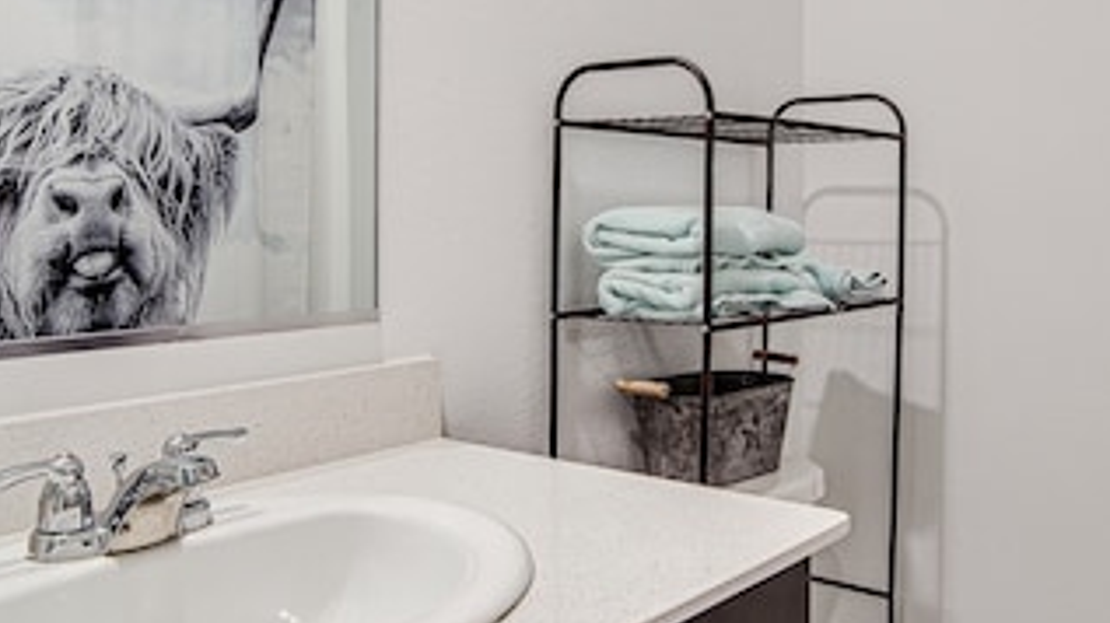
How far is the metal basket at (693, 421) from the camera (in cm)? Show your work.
Edges: (615, 392), (792, 392)
Real size: about 24.4 cm
Apparent size = 792 - 615 = 177 px
Focal length: about 1110 px
Depth = focal length * real size / apparent size = 1110 * 24.4 / 177 = 153.0 cm
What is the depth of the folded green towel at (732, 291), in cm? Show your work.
Edges: (596, 290), (887, 282)
Real size: about 38.2 cm
Apparent size = sqrt((887 - 596)^2 + (290 - 282)^2) = 291 px
Depth = focal length * real size / apparent size = 1110 * 38.2 / 291 = 145.7 cm
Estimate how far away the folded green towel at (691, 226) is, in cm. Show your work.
Edges: (581, 233), (805, 231)
Real size: about 29.3 cm
Apparent size = sqrt((805 - 581)^2 + (233 - 231)^2) = 224 px
Depth = focal length * real size / apparent size = 1110 * 29.3 / 224 = 145.2 cm
